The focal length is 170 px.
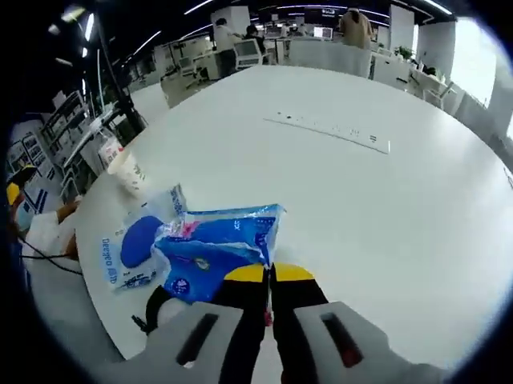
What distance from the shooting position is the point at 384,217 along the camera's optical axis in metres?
0.188

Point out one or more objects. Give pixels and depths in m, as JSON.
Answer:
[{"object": "mask packet", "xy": [132, 244], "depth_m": 0.200}, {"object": "blue wipes pouch", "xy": [216, 252], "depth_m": 0.139}, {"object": "worktop", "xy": [360, 216], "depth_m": 0.197}, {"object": "paper cup", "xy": [128, 171], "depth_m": 0.250}]

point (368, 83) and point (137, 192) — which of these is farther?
point (368, 83)

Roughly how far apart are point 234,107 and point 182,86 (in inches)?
189.25

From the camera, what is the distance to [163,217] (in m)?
0.225

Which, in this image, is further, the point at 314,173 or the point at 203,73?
the point at 203,73

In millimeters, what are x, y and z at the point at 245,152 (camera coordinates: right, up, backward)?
(-33, 64, -306)

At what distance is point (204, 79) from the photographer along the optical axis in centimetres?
369.8

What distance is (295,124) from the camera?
1.131 ft

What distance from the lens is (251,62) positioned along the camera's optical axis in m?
2.278

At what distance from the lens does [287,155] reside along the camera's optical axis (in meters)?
0.285

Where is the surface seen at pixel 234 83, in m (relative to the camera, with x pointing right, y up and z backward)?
(-0.129, 0.459, -0.634)

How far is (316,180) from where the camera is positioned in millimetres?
244

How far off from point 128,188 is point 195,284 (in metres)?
0.253

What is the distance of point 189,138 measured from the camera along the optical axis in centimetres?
37.3

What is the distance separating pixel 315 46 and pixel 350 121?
2.563 ft

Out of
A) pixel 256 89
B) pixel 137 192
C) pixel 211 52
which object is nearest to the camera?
pixel 137 192

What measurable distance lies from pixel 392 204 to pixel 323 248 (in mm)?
129
